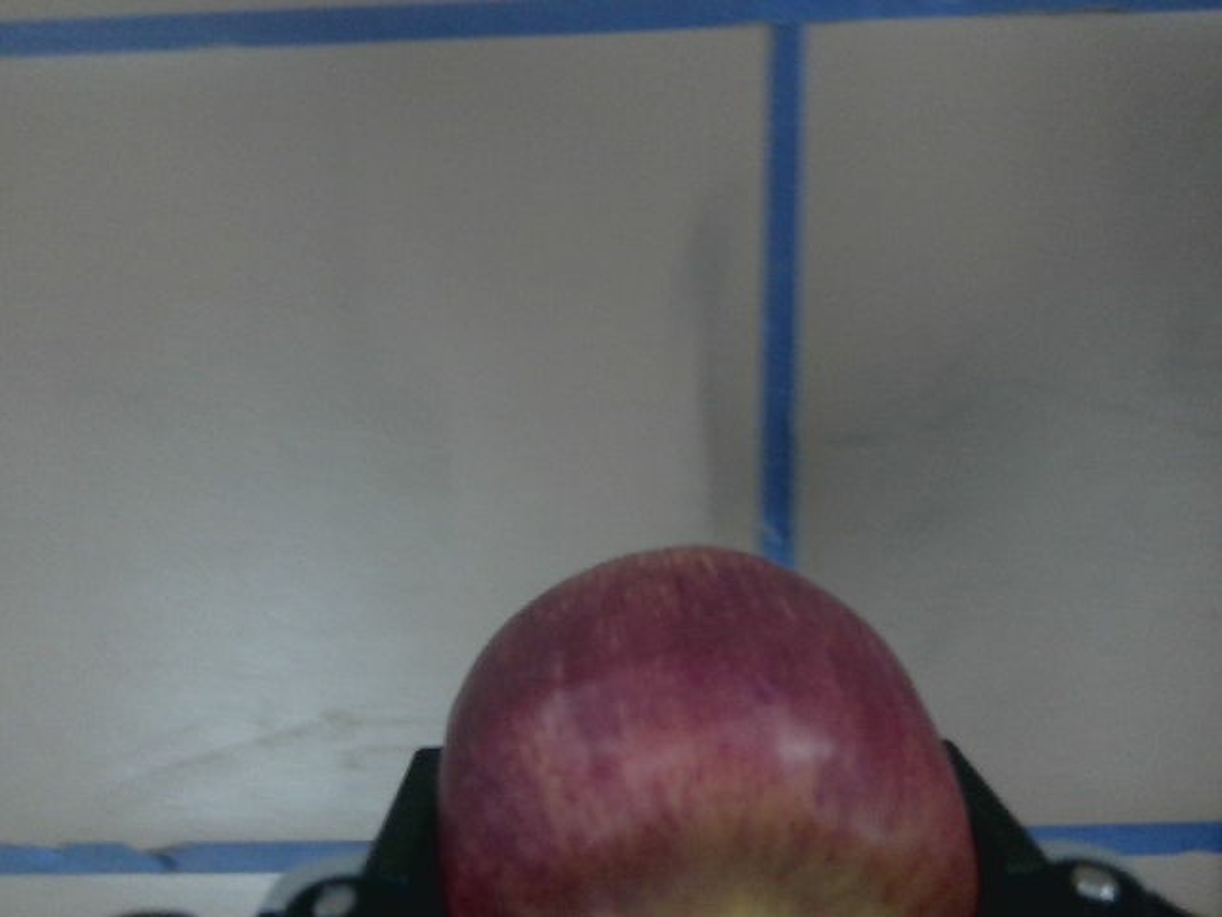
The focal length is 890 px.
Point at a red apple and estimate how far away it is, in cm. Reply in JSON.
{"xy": [684, 736], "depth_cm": 12.5}
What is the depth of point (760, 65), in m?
0.239
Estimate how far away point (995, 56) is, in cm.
23.8
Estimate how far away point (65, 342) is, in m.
0.250
